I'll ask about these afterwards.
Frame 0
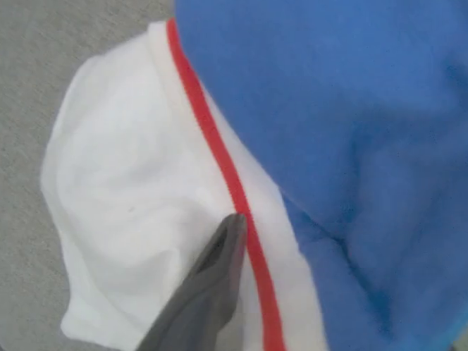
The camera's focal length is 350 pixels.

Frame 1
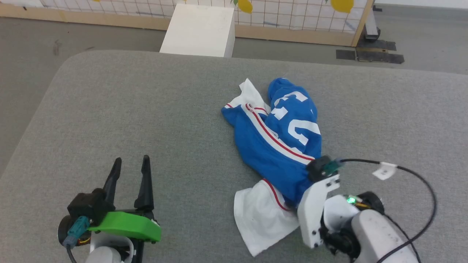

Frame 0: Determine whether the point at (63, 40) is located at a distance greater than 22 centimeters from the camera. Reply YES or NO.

NO

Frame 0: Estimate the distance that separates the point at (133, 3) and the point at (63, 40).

~3.5 centimeters

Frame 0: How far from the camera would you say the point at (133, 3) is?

~14.8 centimeters

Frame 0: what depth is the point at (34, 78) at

~16.3 centimeters

